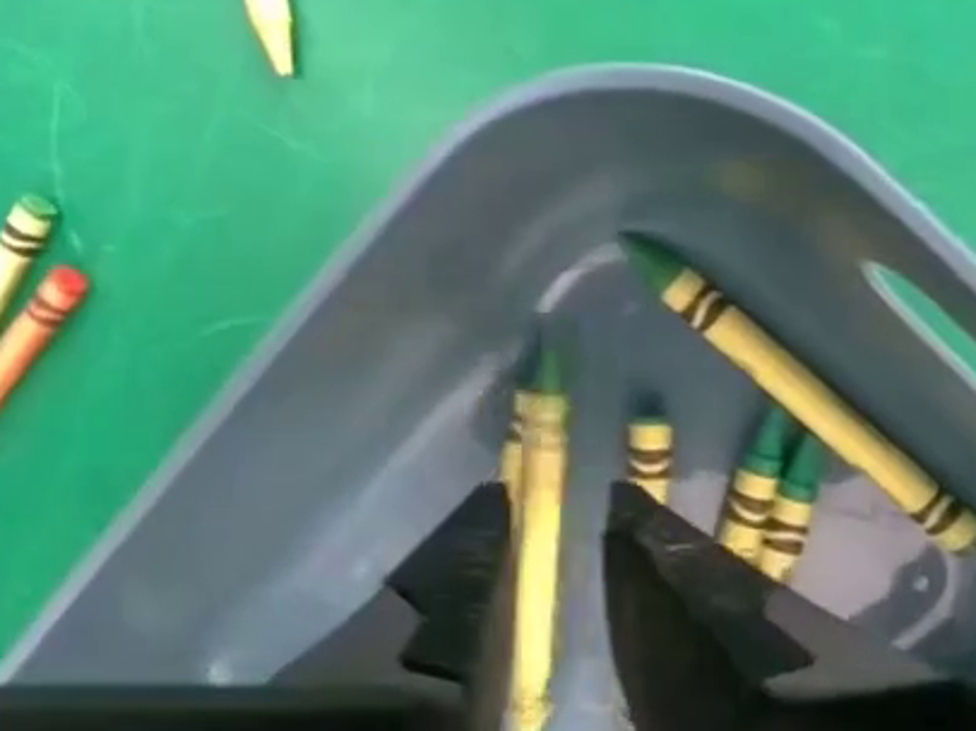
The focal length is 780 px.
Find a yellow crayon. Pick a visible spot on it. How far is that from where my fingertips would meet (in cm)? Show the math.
Where the fingertips would meet: pixel (571, 527), depth ≈ 10.9 cm
Yellow crayon: pixel (681, 287), depth ≈ 15.5 cm
Forward = object depth − fingertip depth = 15.5 − 10.9 = 4.6 cm
Right of the fingertips ≈ 2.6 cm
Down from the fingertips ≈ -4.0 cm
Straight-line distance = √(forward² + right² + down²) = √(4.6² + 2.6² + (-4.0)²) = 6.6 cm
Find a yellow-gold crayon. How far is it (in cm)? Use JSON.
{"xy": [546, 409], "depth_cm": 15.6}
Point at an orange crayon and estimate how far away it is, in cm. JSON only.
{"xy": [66, 282], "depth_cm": 19.2}
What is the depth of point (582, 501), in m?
0.173
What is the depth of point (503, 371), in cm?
17.2
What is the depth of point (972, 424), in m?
0.145
